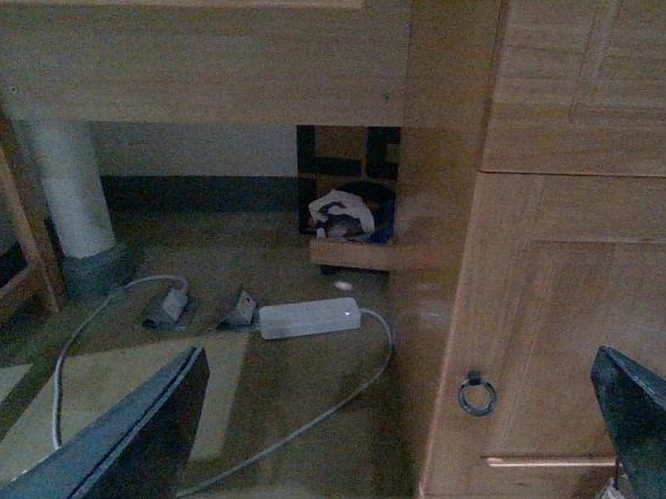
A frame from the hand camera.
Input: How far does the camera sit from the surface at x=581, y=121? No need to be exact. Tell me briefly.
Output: 38 centimeters, roughly.
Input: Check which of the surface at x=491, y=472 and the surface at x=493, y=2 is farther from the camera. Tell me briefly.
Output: The surface at x=491, y=472 is further away.
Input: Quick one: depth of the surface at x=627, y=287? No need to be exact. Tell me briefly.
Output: Around 45 centimeters.
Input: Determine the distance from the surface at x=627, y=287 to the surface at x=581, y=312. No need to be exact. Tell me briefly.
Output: Around 5 centimeters, point to point.
